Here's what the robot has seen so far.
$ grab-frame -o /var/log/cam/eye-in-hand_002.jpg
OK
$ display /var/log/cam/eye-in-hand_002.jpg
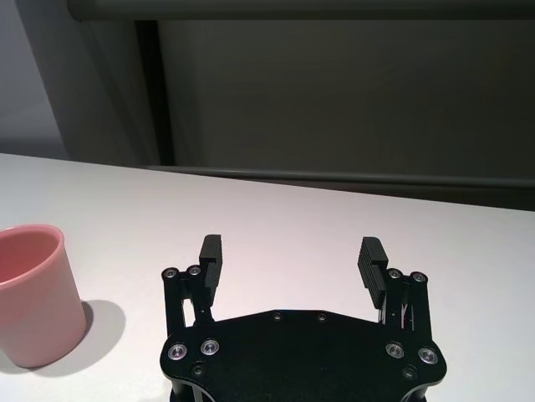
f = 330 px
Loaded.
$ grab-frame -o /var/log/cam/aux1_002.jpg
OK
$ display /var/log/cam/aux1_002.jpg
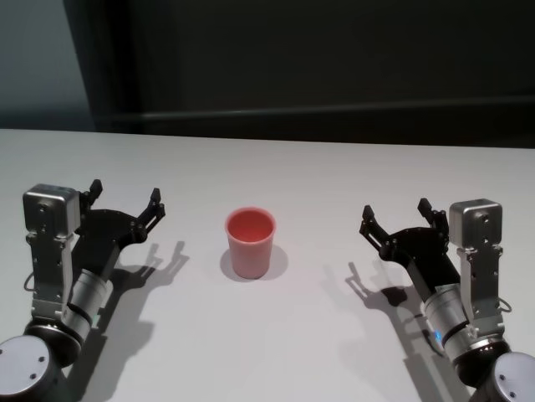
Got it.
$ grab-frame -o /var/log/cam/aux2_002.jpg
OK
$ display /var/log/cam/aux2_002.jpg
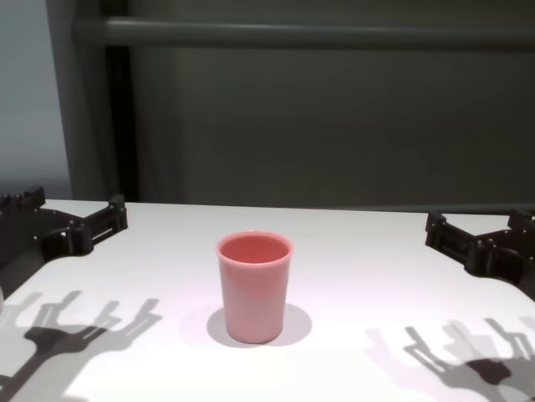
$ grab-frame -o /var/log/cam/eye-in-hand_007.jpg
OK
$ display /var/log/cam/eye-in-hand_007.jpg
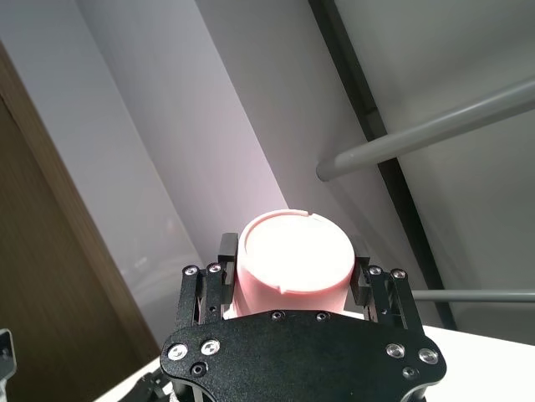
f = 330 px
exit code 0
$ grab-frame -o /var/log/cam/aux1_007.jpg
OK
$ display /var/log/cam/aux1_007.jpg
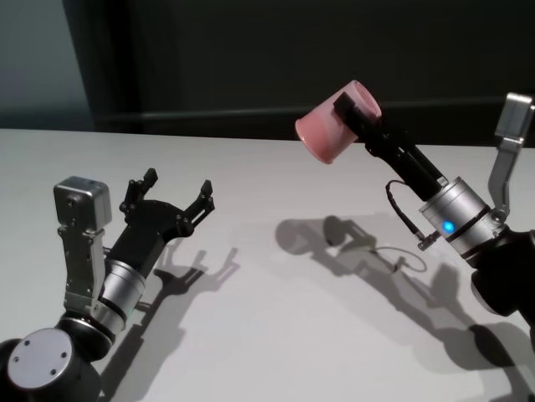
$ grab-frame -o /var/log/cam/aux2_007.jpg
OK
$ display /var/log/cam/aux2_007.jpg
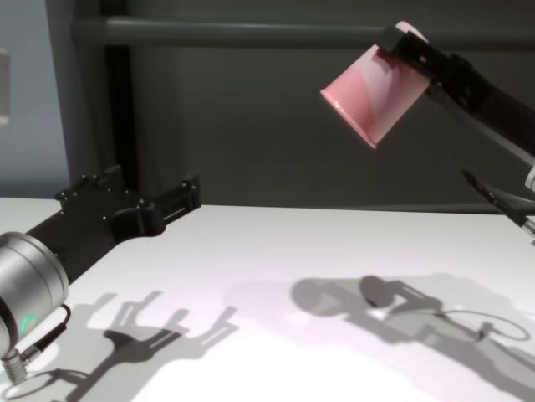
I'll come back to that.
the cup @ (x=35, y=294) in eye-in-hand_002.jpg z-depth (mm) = 204
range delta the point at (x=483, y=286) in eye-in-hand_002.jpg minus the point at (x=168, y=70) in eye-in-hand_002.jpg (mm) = -575
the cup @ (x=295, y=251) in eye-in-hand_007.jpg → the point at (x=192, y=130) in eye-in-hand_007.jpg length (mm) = 729
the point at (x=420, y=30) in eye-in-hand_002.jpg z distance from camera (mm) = 749
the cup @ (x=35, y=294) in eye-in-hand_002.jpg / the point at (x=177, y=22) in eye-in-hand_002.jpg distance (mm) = 789
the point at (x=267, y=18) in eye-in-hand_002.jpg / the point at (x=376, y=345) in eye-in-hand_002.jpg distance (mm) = 628
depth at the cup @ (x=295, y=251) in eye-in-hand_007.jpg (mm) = 152
